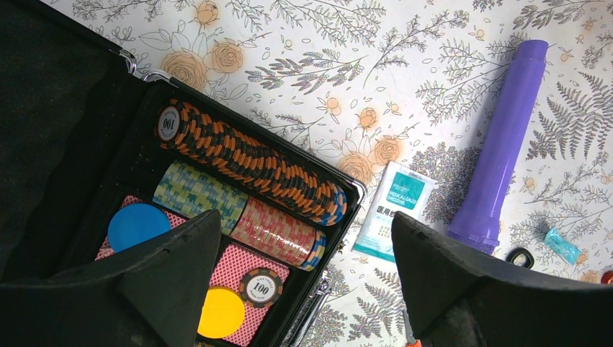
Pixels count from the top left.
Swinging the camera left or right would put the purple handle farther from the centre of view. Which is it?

Left.

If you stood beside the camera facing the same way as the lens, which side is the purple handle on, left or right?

Right.

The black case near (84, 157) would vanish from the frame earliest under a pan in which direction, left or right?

Right.

